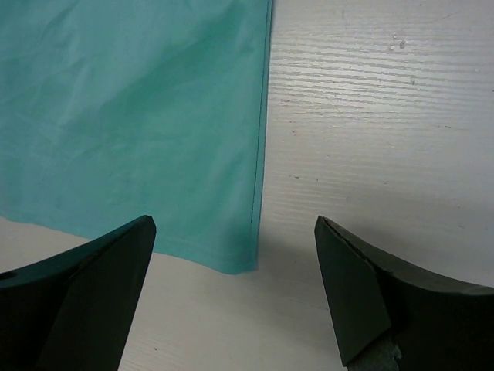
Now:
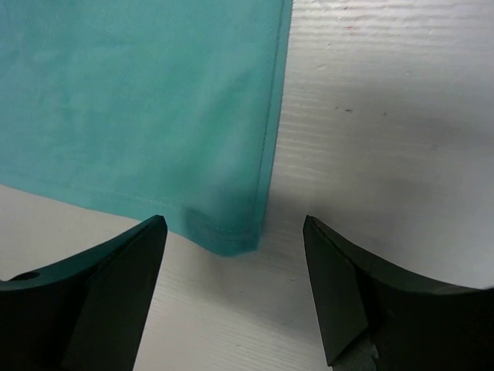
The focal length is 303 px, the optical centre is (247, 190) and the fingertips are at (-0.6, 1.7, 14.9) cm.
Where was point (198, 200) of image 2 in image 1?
[210, 236]
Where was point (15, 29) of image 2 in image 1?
[102, 132]
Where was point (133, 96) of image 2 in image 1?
[172, 169]
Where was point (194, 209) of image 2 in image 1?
[208, 243]
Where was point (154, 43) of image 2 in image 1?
[187, 137]
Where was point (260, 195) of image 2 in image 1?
[253, 229]
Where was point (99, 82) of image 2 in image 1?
[150, 162]
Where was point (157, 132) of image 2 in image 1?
[186, 191]
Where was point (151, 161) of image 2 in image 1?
[181, 211]
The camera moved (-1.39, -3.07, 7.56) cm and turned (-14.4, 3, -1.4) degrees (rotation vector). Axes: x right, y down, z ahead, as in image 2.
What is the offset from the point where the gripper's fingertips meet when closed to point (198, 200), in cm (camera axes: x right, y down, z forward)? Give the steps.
In image 1: (210, 236)
Lens distortion: small
With the camera's turn undone = (210, 236) rotated by (14.4, -3, 1.4) degrees = (194, 158)
Parallax in y = 158 - 200 = -42 px
Pixels from centre = 158 - 190 = -32 px
Depth = (focal length · move down - pixels from centre · move ahead) / parallax = (303 · (-3.07) - (-32) · 7.56) / (-42) = (-930.21 - (-241.92)) / (-42) = -688.29 / (-42) = 16.4 cm
Right of the camera = (x - centre x) · depth / focal length = (198 - 247) · 16.4 / 303 = -2.7 cm
Down from the camera = (y - centre y) · depth / focal length = (200 - 190) · 16.4 / 303 = 0.5 cm
Offset = (right, down, depth) - fingertips = (-2.7, 0.5, 16.4) - (-0.6, 1.7, 14.9) = (-2.1, -1.2, 1.5) cm
Is that point where the fingertips would close? no
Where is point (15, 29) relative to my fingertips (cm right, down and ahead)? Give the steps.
In image 1: (102, 132)
Lens distortion: small
With the camera's turn undone = (102, 132) rotated by (14.4, -3, 1.4) degrees = (70, 40)
Parallax in x = 70 - 15 = 55 px
Pixels from centre = 70 - 247 = -177 px
Depth = (focal length · move right - pixels from centre · move ahead) / parallax = (303 · (-1.39) - (-177) · 7.56) / 55 = (-421.17 - (-1338.12)) / 55 = 916.95 / 55 = 16.7 cm
Right of the camera = (x - centre x) · depth / focal length = (15 - 247) · 16.7 / 303 = -12.8 cm
Down from the camera = (y - centre y) · depth / focal length = (29 - 190) · 16.7 / 303 = -8.9 cm
Offset = (right, down, depth) - fingertips = (-12.8, -8.9, 16.7) - (-0.6, 1.7, 14.9) = (-12.2, -10.6, 1.8) cm
Is that point where the fingertips would close? no
